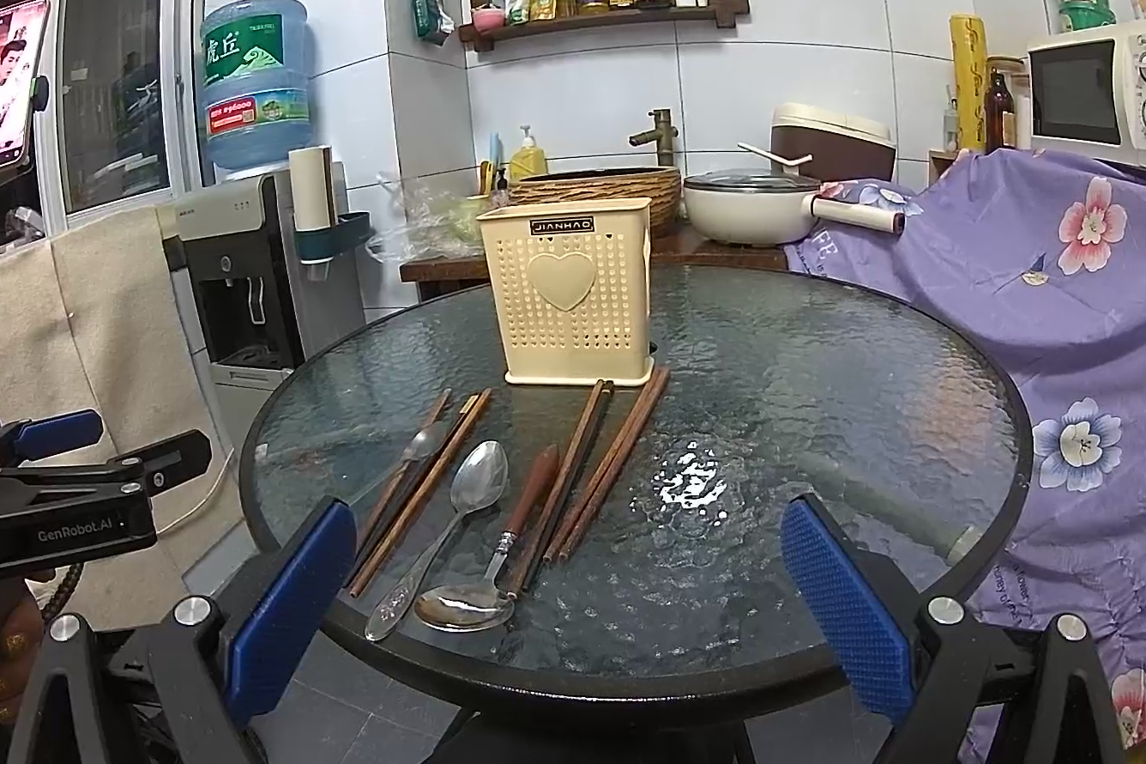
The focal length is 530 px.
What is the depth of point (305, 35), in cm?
96.7
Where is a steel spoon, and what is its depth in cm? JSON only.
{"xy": [481, 479], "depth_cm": 31.6}
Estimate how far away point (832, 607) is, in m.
0.083
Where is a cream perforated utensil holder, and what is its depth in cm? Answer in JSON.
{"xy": [567, 265], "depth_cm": 42.9}
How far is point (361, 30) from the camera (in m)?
0.981
